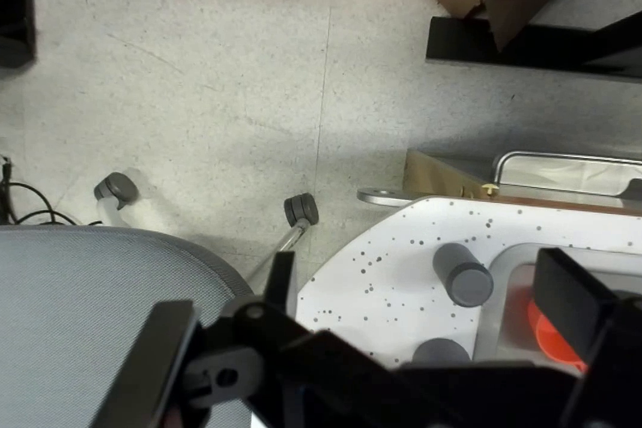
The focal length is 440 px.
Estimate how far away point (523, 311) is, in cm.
37.4
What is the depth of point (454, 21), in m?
0.775
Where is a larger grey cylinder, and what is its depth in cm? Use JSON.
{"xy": [464, 275], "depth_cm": 25.3}
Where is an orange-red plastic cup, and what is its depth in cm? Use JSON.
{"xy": [557, 353], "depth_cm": 33.8}
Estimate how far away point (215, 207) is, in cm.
90.4
